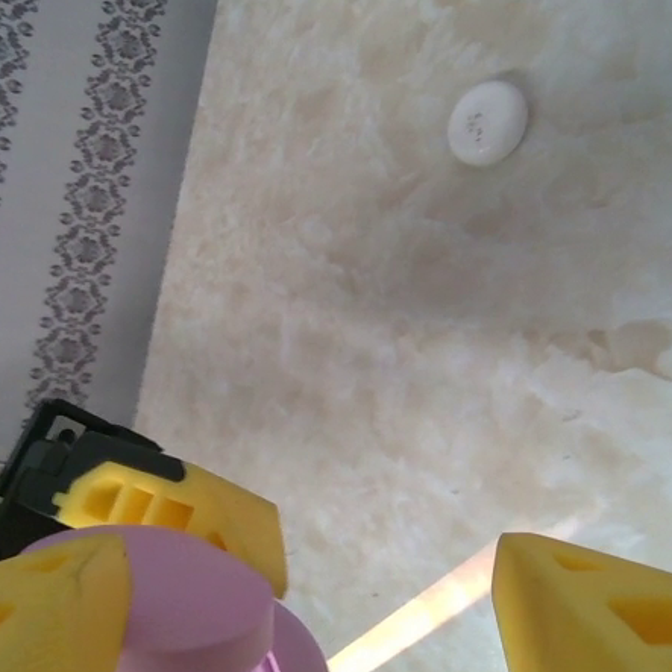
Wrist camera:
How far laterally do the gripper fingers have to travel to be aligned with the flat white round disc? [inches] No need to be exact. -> right: 4 inches
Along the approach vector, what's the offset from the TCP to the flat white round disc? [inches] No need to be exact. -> 12 inches
